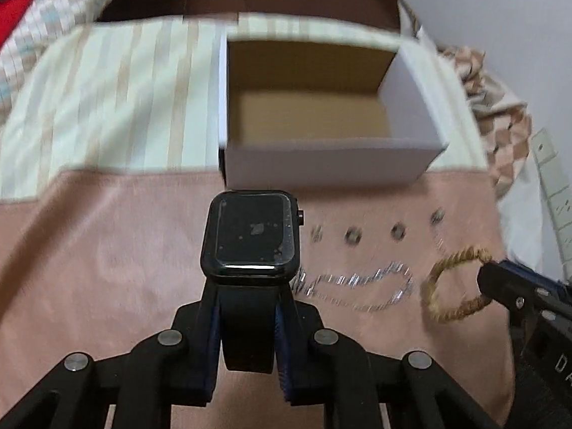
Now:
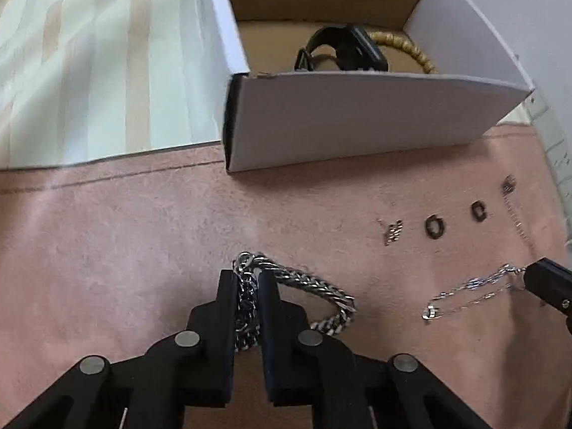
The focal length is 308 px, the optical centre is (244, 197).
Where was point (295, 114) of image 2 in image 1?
[251, 160]
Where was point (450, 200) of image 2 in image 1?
[374, 222]
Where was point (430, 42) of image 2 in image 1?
[391, 103]
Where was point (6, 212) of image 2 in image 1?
[90, 193]
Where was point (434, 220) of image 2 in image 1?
[355, 233]
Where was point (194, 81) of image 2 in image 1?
[212, 129]
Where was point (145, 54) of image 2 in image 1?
[184, 108]
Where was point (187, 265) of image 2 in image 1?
[191, 235]
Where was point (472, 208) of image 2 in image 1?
[394, 230]
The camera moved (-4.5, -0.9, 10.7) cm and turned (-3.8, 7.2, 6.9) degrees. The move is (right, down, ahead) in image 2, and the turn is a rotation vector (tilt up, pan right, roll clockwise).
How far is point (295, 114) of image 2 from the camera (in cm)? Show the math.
In image 1: (251, 160)
Lens distortion: small
Corrected for the turn = (251, 160) rotated by (3.8, -7.2, -6.9) degrees = (206, 141)
Shift in x = 206 − 295 = -89 px
Pixels from centre = 206 − 244 = -38 px
Depth = (focal length × move right − pixels from centre × move ahead) ÷ shift = (308 × (-4.5) − (-38) × 10.7) ÷ (-89) = (-1386 − (-406.6)) ÷ (-89) = -979.4 ÷ (-89) = 11.0 cm
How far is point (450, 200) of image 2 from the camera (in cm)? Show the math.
In image 1: (374, 222)
Lens distortion: too large to triangulate
Depth ≈ 16.1 cm
